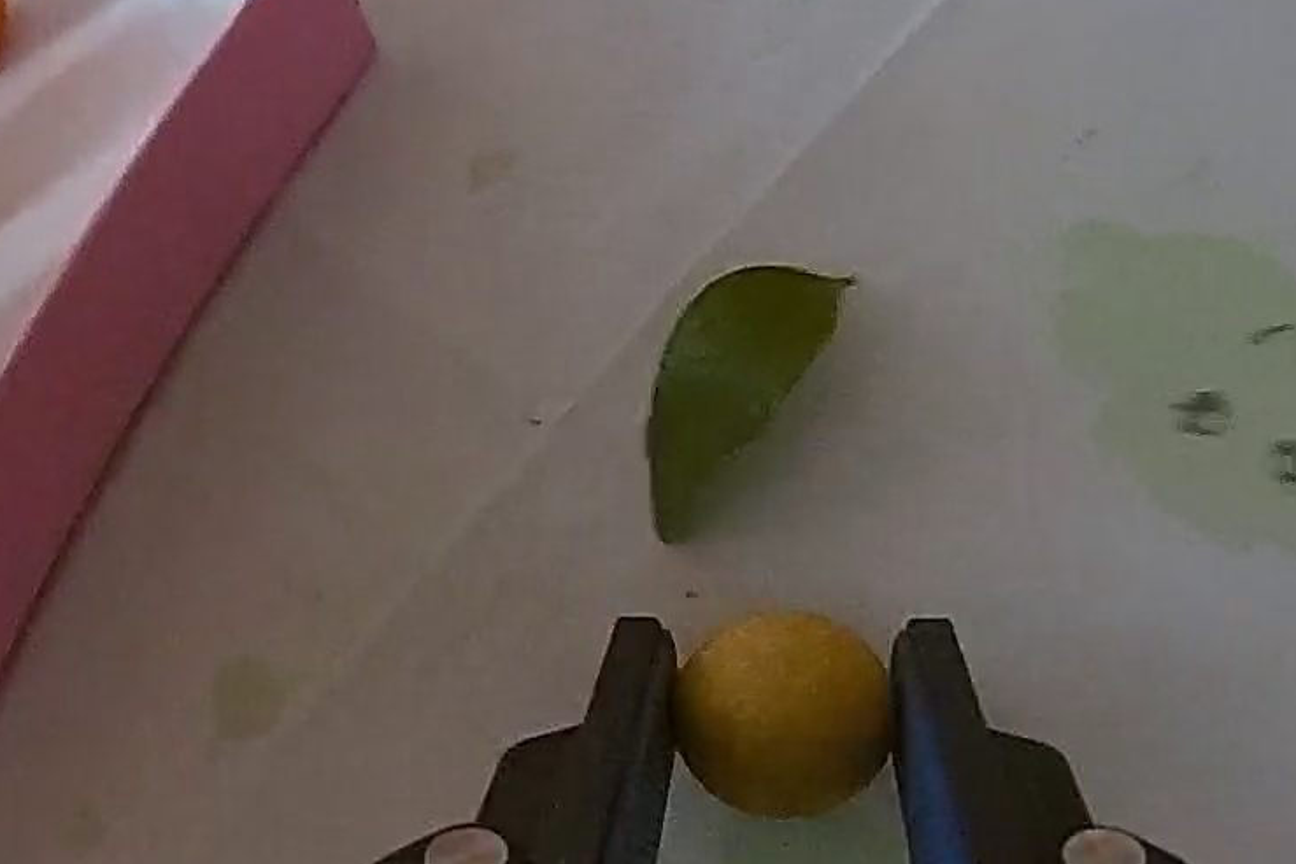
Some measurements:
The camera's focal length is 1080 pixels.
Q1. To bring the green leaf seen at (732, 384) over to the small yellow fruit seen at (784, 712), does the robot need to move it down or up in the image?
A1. down

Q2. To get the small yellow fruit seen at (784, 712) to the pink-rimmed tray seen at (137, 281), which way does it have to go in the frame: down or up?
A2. up

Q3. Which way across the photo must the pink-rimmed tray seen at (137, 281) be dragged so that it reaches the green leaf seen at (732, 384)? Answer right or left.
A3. right

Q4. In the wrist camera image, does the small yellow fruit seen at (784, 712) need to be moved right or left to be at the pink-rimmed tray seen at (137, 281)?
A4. left

